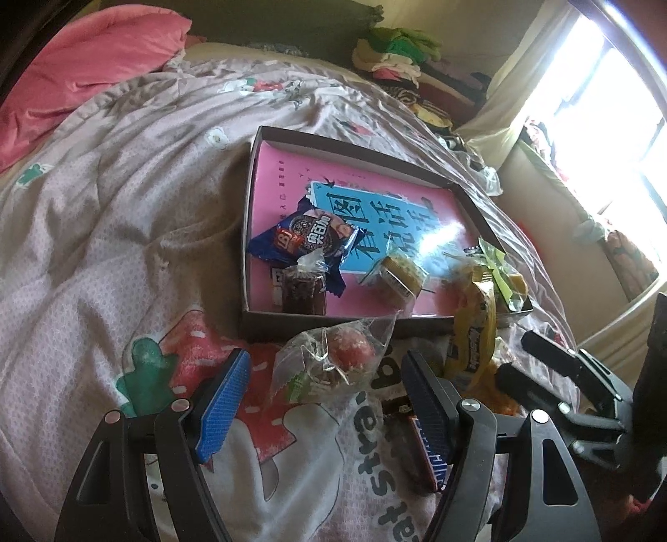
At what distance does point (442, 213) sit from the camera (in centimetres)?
31.4

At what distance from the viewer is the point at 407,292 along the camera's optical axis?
0.574ft

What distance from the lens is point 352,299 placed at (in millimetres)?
182

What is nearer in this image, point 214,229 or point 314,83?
point 214,229

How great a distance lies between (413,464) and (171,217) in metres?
0.24

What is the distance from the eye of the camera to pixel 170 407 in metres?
0.07

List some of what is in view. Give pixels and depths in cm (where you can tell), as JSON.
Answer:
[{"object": "dark chocolate bar", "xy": [412, 442], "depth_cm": 13.4}, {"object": "red sweet", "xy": [333, 359], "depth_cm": 11.4}, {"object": "blue biscuit packet", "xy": [306, 240], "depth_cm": 16.6}, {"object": "small yellow wrapped cake", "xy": [398, 273], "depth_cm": 17.8}, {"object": "dark brown wrapped snack", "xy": [302, 288], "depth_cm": 13.6}, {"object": "bedspread", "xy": [104, 259]}]

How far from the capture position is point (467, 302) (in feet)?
0.50

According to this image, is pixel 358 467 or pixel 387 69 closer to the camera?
pixel 358 467

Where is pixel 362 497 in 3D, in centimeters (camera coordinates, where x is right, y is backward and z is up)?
(2.0, -11.1, -12.3)

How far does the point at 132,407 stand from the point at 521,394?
8.02 inches

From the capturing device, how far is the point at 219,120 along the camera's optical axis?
247 mm

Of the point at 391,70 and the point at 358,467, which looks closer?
the point at 358,467

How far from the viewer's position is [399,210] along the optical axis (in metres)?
0.27

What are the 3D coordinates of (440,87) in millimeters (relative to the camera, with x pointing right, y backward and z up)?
(746, -1208, 1311)

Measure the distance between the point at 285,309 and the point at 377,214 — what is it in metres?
0.16

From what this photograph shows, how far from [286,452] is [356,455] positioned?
0.04 meters

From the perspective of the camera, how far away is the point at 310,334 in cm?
11.5
